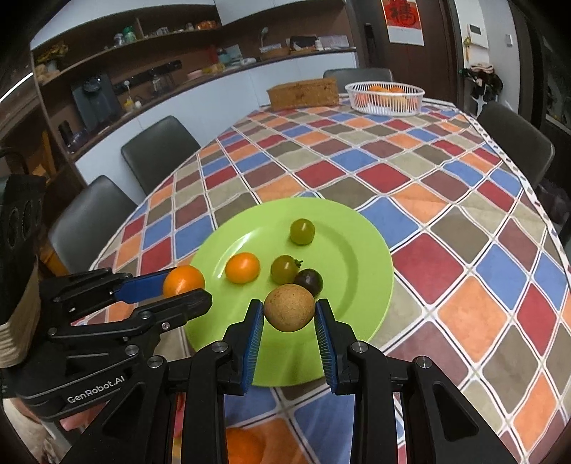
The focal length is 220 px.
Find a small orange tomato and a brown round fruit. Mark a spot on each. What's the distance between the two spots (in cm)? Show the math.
Small orange tomato: pixel (242, 268), depth ≈ 21.0 cm
Brown round fruit: pixel (288, 306), depth ≈ 10.8 cm
Difference in the image plane ≈ 4.5 cm
Depth difference = 21.0 − 10.8 = 10.2 cm
Distance = √(difference in the image plane² + depth difference²) = √(4.5² + 10.2²) = 11.1 cm
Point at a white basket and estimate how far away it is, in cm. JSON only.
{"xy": [381, 104], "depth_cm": 50.0}
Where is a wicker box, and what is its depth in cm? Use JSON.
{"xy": [316, 92], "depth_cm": 62.4}
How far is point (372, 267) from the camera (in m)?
0.191
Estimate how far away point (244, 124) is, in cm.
68.7
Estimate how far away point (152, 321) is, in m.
0.092
